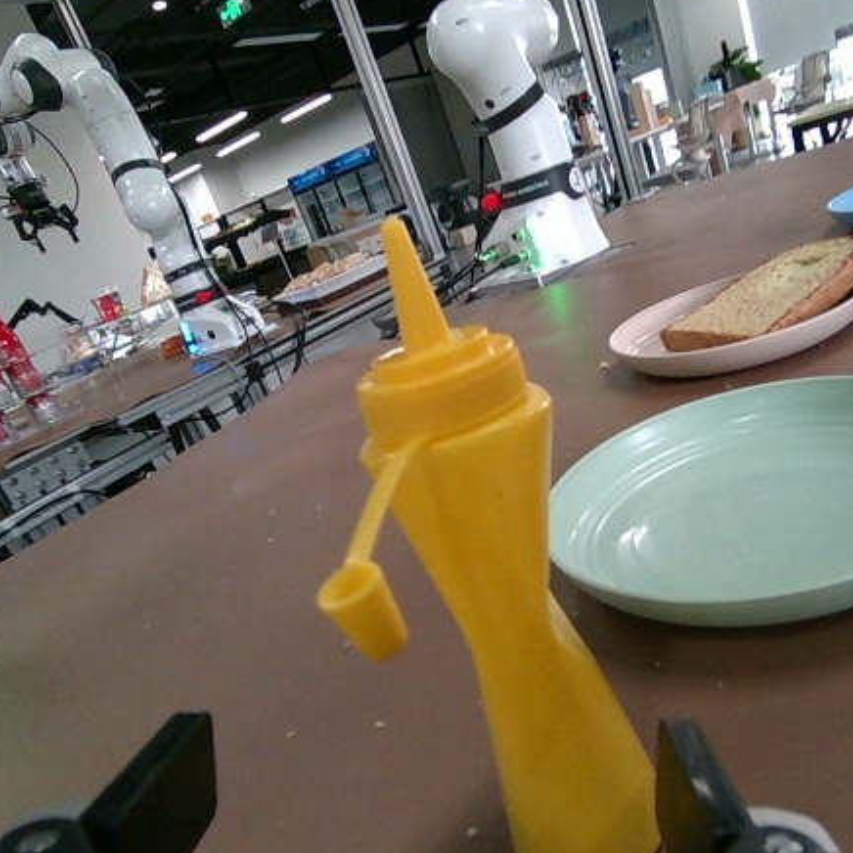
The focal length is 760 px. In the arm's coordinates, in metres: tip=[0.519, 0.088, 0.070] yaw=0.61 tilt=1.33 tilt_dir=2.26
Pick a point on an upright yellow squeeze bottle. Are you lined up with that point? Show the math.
Upright yellow squeeze bottle: at (488, 632)
Going straight down, the gripper lands: below the picture
Gap right in the picture ≈ 0.015 m
Gap up in the picture ≈ 0.016 m
Picture right, in the arm's axes = (cos(yaw), sin(yaw)) = (cos(0.61), sin(0.61)) = (0.820, 0.573)
Picture up, in the arm's axes = (-sin(yaw), cos(yaw)) = (-0.573, 0.820)
Move = gap right * picture right + gap up * picture up = 0.015 * (0.820, 0.573) + 0.016 * (-0.573, 0.820) = (0.003, 0.022) m
Target = tip + move = (0.519, 0.088) + (0.003, 0.022) = (0.522, 0.110) m
Length of the move = sqrt(0.003^2 + 0.022^2) = 0.022 m
Lined up (within 0.02 m)? 0.022 >= 0.02, so no
